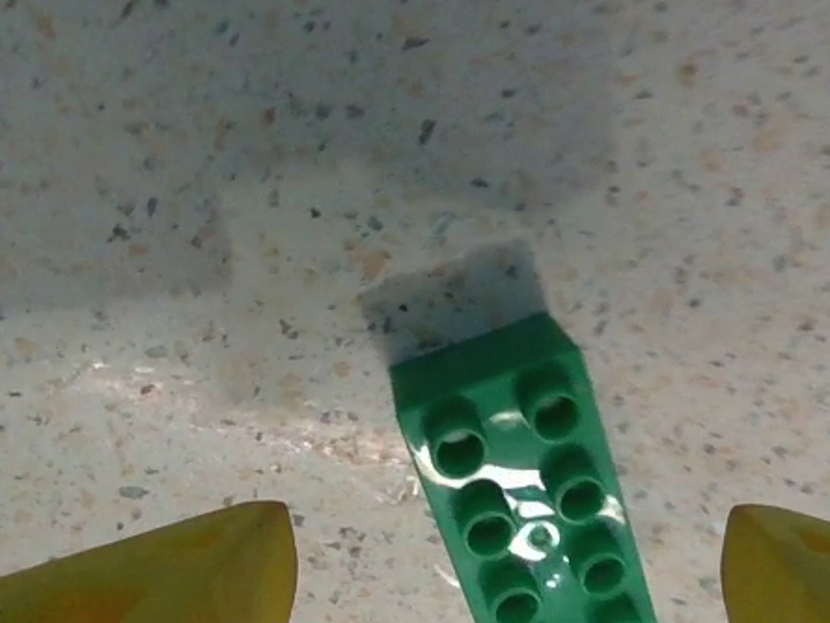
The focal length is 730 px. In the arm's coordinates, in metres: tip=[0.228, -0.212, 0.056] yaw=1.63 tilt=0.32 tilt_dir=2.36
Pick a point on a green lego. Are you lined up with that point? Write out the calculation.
Green lego: pixel (498, 416)
Spot straight below the gripper: (472, 459)
Offset right in the image ≈ 0.004 m
Offset up in the image ≈ 0.006 m
Image right, in the arm's axes = (cos(yaw), sin(yaw)) = (cos(1.63), sin(1.63)) = (-0.059, 0.998)
Image up, in the arm's axes = (-sin(yaw), cos(yaw)) = (-0.998, -0.059)
Move = offset right × image right + offset up × image up = 0.004 × (-0.059, 0.998) + 0.006 × (-0.998, -0.059) = (-0.006, 0.004) m
Target = tip + move = (0.228, -0.212) + (-0.006, 0.004) = (0.222, -0.208) m
Length of the move = √((-0.006)² + 0.004²) = 0.007 m
Lined up (within 0.02 m)? 0.007 < 0.02, so yes
